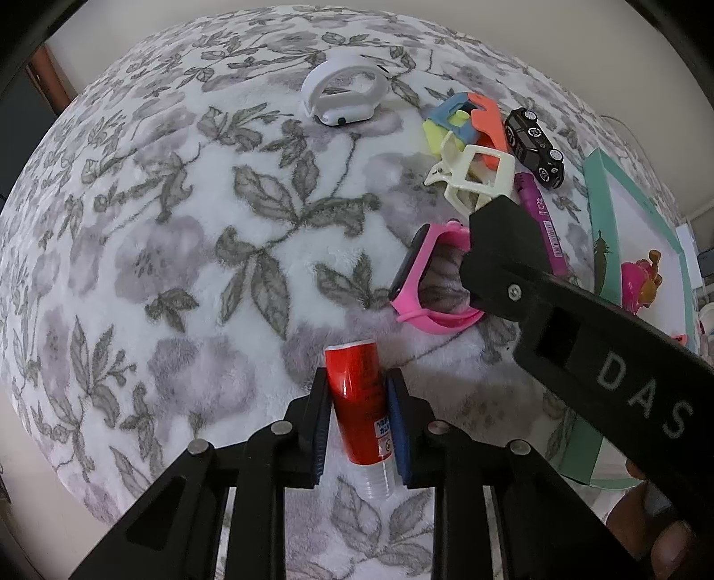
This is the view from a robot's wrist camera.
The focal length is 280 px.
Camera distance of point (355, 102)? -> 15.5 centimeters.
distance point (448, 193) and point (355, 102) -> 9.8 centimeters.
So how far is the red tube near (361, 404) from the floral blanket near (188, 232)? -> 13.5 centimeters.
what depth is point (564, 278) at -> 15.0 centimeters.
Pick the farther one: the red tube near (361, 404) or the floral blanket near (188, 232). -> The floral blanket.
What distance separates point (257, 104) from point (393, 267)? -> 17.0 centimeters.
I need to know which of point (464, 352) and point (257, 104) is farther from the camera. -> Point (257, 104).
